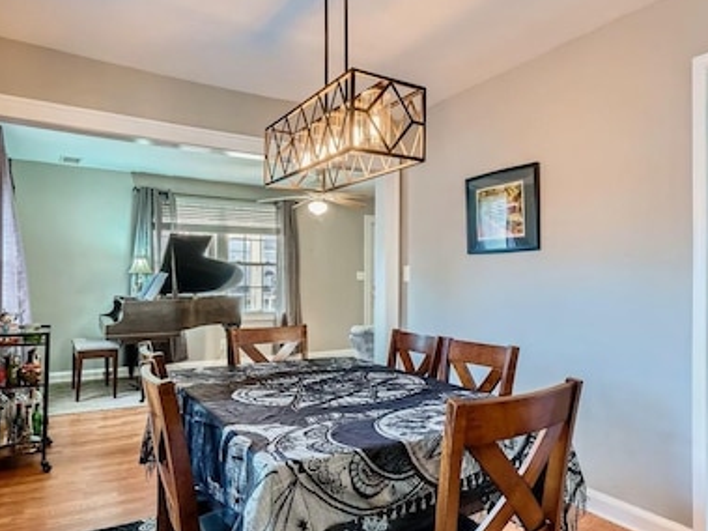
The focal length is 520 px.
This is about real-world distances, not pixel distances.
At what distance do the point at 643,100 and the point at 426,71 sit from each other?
1.40 metres

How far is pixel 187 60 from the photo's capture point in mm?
3242

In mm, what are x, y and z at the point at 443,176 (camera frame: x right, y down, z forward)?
(664, -636, 3692)

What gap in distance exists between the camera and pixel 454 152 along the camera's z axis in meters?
3.59

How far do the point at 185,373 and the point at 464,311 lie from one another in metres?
1.87

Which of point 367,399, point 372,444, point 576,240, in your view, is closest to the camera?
point 372,444

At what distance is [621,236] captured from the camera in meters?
2.39

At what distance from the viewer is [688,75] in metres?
2.09

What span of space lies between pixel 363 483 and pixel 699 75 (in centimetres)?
212

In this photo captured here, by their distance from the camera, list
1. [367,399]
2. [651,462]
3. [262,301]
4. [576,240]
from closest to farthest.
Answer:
1. [367,399]
2. [651,462]
3. [576,240]
4. [262,301]

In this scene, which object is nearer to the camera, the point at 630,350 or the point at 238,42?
the point at 630,350

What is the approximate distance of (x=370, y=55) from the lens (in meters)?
3.08

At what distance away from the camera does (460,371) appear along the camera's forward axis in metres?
2.20

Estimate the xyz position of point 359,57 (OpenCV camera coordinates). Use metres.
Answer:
(0.05, -1.22, 3.10)

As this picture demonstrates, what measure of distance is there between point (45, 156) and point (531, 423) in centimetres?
632

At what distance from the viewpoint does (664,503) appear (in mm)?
2167

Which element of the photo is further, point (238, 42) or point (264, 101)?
point (264, 101)

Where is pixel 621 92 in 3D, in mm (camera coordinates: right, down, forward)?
(1313, -847, 2391)

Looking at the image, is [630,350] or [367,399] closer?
[367,399]

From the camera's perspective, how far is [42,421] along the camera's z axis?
12.0ft

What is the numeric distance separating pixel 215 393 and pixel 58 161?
5.43 metres

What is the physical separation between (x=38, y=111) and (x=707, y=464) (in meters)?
3.76

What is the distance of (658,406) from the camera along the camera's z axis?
2.20 metres
